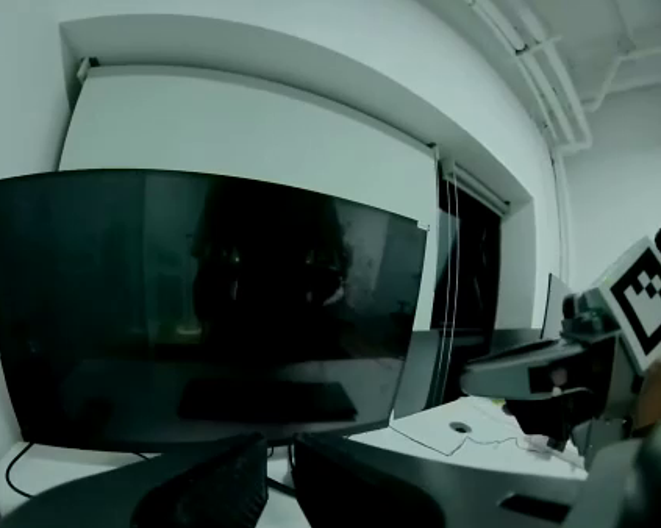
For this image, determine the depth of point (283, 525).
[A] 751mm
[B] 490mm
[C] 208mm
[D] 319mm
[C]
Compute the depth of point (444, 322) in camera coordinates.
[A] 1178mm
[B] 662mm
[A]
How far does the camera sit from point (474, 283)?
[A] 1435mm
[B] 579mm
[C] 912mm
[A]
